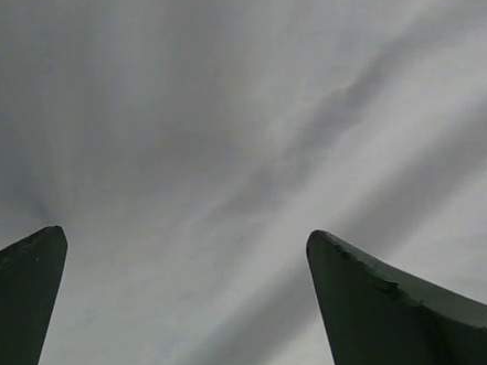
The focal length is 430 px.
The white cloth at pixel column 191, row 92 lies ahead of the gripper tips, along the gripper axis, by 1.7 in.
